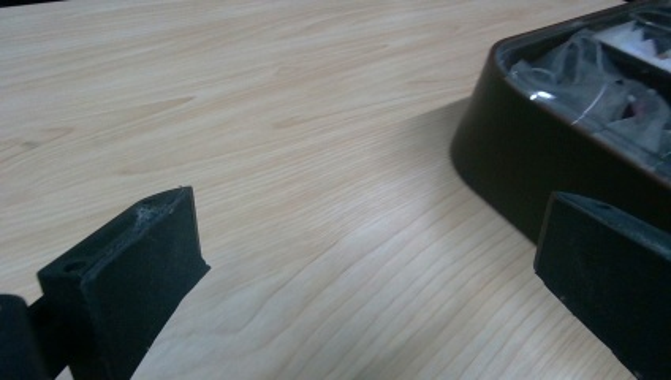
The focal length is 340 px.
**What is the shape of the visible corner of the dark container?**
Rounded.

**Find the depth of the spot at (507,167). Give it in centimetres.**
17.3 cm

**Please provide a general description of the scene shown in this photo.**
The photo shows a light surface with a wood-grain pattern, viewed from above at an angle. A dark container holding crinkled, transparent plastic material stands at the right, partly outside the frame. Two dark gripper fingers are visible in the lower part of the view, one on each side.

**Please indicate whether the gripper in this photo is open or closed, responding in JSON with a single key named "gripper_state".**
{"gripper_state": "open"}

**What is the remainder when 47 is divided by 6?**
Five.

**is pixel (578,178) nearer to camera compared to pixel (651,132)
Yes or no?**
yes

